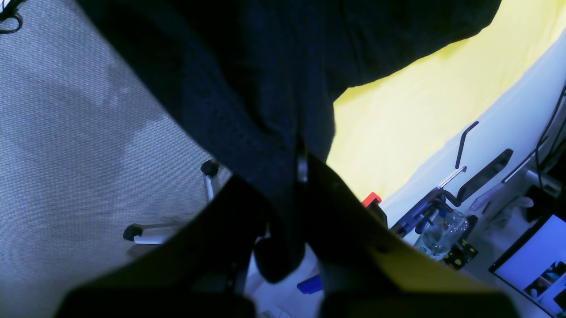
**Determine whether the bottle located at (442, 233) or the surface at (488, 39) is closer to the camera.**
The surface at (488, 39)

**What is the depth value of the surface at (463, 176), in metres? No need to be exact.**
Roughly 0.51 metres

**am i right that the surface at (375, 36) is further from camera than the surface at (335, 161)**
No

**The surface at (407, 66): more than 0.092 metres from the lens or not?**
Yes

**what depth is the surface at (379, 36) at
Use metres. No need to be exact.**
Roughly 0.16 metres

